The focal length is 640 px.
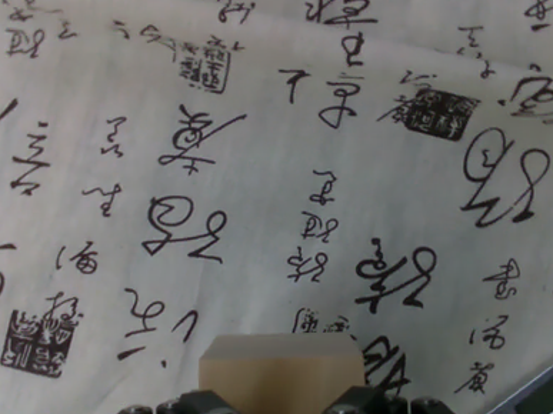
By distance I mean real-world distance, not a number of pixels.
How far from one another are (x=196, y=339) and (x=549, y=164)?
19.8cm

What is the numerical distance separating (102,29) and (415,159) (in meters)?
0.17

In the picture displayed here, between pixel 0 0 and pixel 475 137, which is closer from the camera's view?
pixel 0 0

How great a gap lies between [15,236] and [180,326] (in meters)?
0.09

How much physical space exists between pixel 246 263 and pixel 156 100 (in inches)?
3.66

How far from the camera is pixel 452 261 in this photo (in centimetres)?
32.3

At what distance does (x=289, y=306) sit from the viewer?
12.65 inches

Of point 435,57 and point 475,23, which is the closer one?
point 435,57

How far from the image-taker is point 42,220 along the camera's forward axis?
0.32m

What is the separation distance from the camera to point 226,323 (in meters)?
0.32

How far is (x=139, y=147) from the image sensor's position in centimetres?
32.5

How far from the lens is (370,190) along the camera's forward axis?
12.81 inches

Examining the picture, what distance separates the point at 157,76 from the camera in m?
0.33

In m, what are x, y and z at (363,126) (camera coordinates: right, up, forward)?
(0.044, 0.041, 0.327)

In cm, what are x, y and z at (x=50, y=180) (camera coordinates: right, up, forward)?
(-11.1, 1.3, 32.3)

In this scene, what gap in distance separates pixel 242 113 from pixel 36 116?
10.1 cm

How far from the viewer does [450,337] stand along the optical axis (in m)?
0.32

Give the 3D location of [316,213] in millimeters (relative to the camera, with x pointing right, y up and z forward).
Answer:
(20, -3, 325)

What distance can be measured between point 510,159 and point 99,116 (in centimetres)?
20.8

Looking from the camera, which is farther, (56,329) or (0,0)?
(56,329)

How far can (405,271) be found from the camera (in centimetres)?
32.2
